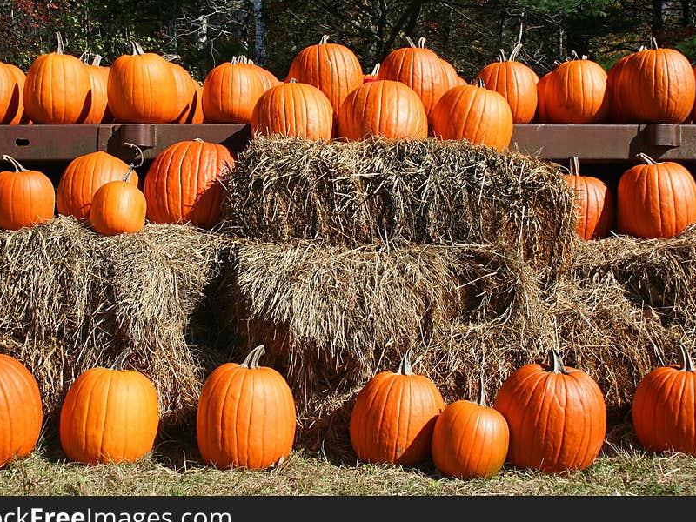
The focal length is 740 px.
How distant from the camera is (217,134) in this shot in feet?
15.1

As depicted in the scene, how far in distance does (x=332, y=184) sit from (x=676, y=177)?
2.00 meters

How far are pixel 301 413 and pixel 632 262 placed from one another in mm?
1901

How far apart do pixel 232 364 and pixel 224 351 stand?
43 cm

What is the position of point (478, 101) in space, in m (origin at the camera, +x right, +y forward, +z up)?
(0.75, 4.29, 0.92)

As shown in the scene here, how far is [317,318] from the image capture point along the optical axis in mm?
3431

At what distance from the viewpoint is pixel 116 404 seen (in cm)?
326

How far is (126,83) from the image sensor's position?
4.60 meters

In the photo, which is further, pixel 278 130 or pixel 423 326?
pixel 278 130

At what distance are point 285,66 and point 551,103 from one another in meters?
8.65

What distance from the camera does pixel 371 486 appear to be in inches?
120

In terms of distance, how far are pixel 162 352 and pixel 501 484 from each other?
170 cm

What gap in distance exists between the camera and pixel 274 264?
3.57 m

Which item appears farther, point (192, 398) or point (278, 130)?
point (278, 130)

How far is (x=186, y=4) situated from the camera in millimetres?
11834

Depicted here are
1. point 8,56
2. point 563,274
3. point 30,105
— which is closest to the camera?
point 563,274

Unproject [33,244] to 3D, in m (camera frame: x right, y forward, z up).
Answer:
(-1.56, 3.66, 0.08)

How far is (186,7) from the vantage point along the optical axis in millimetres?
11966

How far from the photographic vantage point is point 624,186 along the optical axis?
439 centimetres

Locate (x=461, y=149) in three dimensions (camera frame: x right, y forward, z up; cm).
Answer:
(58, 383, 57)

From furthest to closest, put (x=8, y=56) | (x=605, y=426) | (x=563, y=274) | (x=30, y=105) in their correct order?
1. (x=8, y=56)
2. (x=30, y=105)
3. (x=563, y=274)
4. (x=605, y=426)

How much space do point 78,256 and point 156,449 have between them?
1010 mm
